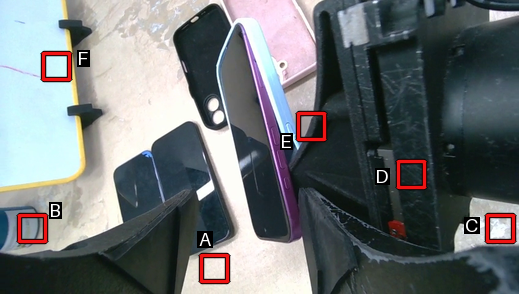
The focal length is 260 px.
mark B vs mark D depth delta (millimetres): 319
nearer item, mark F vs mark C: mark C
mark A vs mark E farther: mark A
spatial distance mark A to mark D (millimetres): 262
